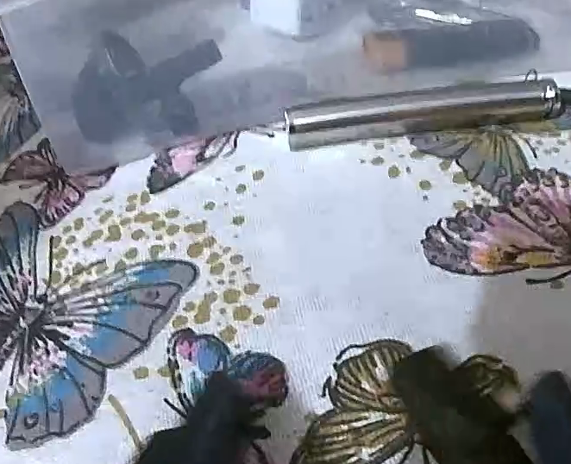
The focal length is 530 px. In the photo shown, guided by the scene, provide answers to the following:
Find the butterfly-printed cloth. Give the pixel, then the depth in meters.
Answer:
(354, 242), 0.152 meters

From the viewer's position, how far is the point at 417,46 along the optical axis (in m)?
0.18

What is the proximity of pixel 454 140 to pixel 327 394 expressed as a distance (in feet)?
0.34

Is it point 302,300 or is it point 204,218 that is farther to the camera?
point 204,218

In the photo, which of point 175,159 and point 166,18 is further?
point 175,159

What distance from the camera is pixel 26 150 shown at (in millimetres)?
205

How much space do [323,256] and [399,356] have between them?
39 mm

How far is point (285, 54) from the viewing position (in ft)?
0.58

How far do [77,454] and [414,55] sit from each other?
0.17 meters

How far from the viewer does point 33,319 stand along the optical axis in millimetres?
148

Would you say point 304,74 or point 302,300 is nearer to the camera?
point 302,300

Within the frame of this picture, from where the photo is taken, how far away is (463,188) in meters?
0.16

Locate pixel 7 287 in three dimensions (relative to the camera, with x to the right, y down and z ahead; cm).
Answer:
(-9.3, 1.7, 15.7)

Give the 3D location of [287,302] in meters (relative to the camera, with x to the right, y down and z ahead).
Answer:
(0.000, 0.019, 0.141)

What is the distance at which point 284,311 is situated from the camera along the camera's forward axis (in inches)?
5.48

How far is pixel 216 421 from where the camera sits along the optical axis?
101 millimetres

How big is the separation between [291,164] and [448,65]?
77mm

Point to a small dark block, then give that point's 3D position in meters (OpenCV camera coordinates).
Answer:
[467, 432], at (0.038, 0.043, 0.103)

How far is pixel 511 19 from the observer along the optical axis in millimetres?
182
